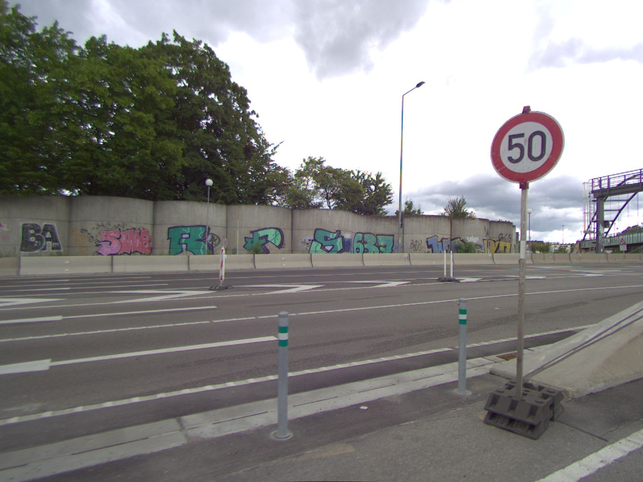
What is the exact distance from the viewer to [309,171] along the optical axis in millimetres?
28565

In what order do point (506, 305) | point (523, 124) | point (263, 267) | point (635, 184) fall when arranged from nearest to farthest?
point (523, 124)
point (506, 305)
point (263, 267)
point (635, 184)

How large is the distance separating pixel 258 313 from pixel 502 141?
592 cm

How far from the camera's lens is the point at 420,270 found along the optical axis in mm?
20082

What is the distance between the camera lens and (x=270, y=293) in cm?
1152

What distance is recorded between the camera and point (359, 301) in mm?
9988

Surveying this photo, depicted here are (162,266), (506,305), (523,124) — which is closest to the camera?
(523,124)

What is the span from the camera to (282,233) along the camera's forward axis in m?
28.8

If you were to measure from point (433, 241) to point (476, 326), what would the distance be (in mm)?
26065

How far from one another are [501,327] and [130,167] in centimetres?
2615

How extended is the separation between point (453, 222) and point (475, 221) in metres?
1.92

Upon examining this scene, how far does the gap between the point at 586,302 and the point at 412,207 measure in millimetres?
26147

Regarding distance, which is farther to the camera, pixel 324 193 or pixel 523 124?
pixel 324 193

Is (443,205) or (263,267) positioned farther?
(443,205)

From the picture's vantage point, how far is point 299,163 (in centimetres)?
3014

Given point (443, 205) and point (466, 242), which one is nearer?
point (466, 242)

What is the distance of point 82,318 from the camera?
7.61m

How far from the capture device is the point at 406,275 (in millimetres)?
17260

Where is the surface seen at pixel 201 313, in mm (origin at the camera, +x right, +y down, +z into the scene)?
(-2462, 1423, 8186)

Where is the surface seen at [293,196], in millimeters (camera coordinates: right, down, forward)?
(-2015, -3095, 28618)

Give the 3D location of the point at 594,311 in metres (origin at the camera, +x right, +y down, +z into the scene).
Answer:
(6.36, 1.57, 9.05)

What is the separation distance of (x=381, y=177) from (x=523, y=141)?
3703cm

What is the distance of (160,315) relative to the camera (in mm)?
8046
